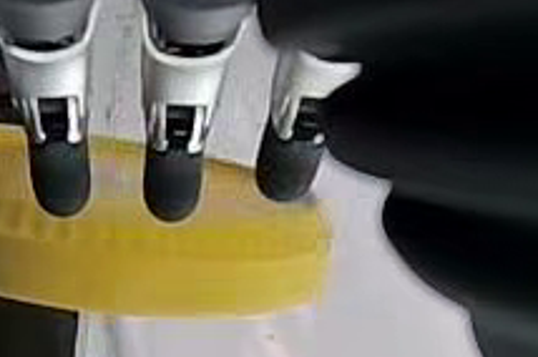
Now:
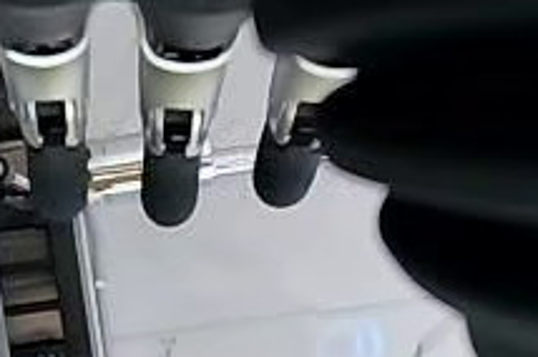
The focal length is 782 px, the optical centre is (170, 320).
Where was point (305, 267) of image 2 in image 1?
out of view
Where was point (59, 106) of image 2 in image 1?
on the gripper
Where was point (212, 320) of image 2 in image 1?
out of view
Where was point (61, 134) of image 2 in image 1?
on the gripper
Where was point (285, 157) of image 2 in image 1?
on the gripper
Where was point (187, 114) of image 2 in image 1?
on the gripper
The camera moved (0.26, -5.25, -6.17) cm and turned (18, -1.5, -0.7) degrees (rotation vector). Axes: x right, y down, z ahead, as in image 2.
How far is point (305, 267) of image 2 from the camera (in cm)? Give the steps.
In image 1: out of view, so can't triangulate
Depth ≈ 69.7 cm
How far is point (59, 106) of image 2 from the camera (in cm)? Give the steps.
In image 1: it moves with the camera, so can't triangulate
Depth ≈ 15.0 cm
